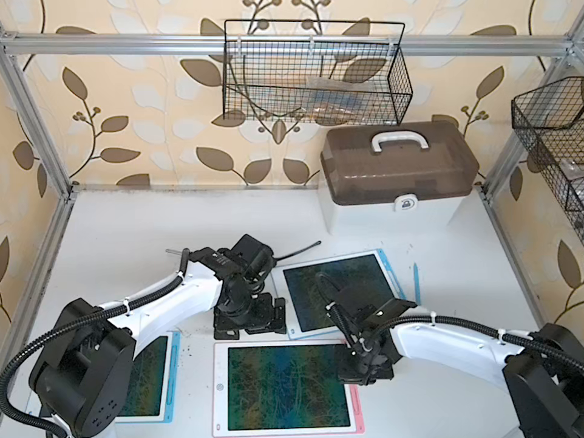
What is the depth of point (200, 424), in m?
0.851
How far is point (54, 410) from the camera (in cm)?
48.6
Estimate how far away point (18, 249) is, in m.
1.030
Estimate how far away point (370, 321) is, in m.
0.669
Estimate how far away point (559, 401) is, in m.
0.457
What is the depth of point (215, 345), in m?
0.948
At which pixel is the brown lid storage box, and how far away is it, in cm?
(374, 184), 109.4 cm
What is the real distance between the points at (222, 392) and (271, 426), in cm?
11.5
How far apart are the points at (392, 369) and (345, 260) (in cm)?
32.4
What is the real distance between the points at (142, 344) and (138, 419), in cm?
41.4
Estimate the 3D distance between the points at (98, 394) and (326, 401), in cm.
53.1
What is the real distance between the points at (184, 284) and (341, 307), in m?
0.287
